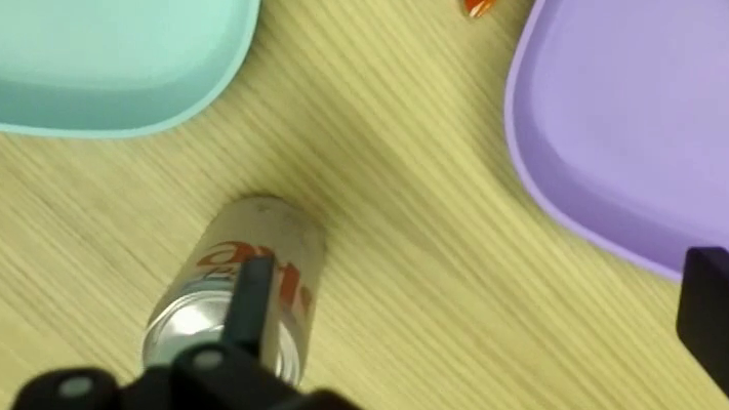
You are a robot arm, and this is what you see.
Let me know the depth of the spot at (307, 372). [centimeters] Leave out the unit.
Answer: 37.2
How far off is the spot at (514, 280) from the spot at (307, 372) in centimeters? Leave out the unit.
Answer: 11.1
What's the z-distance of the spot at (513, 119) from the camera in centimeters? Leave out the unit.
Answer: 30.5
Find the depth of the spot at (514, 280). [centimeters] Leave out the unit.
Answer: 35.4
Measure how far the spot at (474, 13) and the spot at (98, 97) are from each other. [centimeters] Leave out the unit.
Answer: 16.5
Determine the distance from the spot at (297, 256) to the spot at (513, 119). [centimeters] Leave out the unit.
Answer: 10.3
